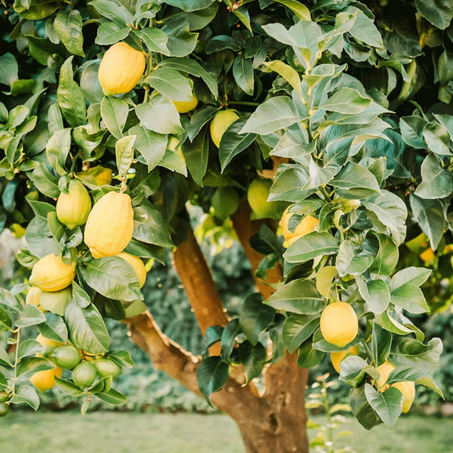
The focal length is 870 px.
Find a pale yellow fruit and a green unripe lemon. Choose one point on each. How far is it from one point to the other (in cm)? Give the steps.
Pale yellow fruit: at (110, 225), depth ≈ 116.6 cm
Green unripe lemon: at (74, 205), depth ≈ 122.2 cm
Offset across the image ≈ 6.5 cm
Depth offset = 122.2 - 116.6 = 5.6 cm
Straight-line distance = √(offset across the image² + depth offset²) = √(6.5² + 5.6²) = 8.6 cm
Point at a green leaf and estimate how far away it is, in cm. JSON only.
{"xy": [70, 96], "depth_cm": 125.2}
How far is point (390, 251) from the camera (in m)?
1.207
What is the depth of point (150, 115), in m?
1.181
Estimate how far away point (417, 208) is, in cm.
136.4
